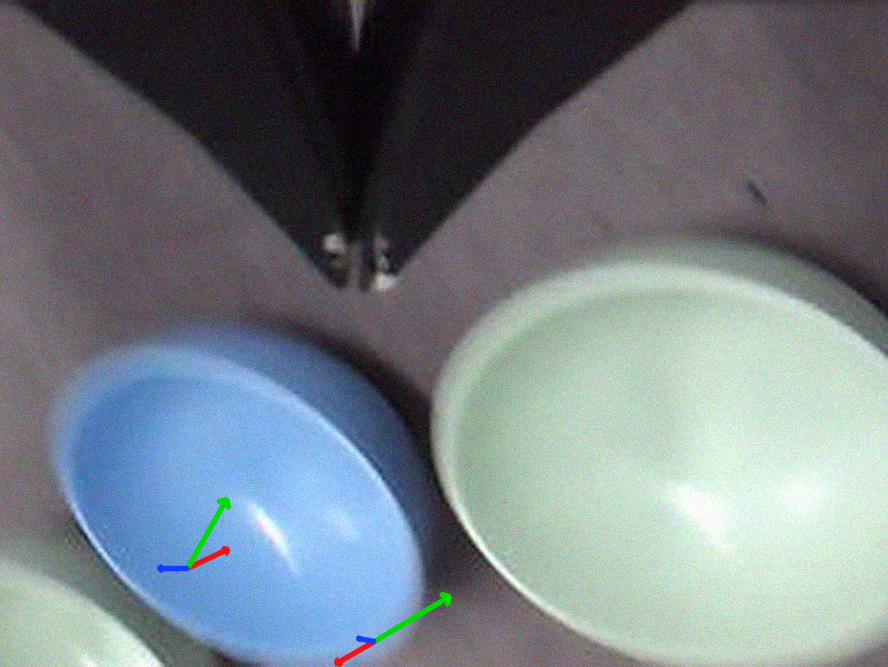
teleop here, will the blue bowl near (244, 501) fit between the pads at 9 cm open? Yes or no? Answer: No.
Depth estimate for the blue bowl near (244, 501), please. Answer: 49.6 cm.
